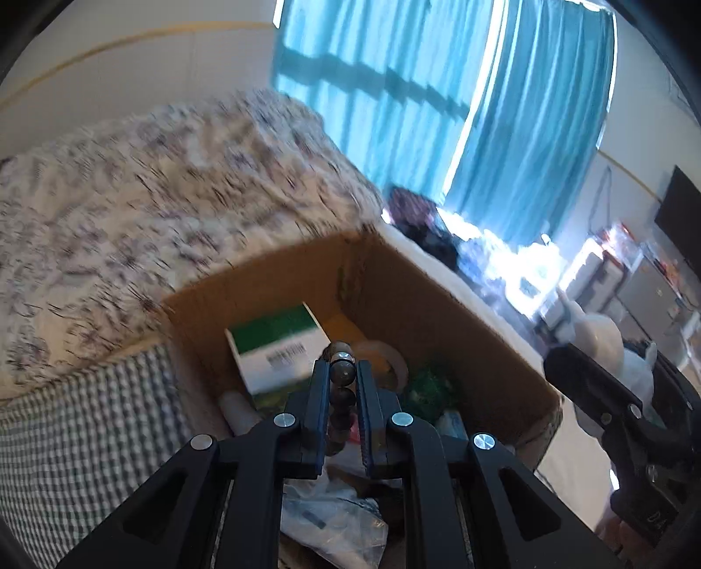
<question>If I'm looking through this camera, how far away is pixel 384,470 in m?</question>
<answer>About 0.064 meters</answer>
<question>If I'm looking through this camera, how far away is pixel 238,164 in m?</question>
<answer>About 0.390 meters</answer>
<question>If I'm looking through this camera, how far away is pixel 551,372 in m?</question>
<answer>About 0.081 meters</answer>
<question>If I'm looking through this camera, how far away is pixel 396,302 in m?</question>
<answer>About 0.288 meters</answer>
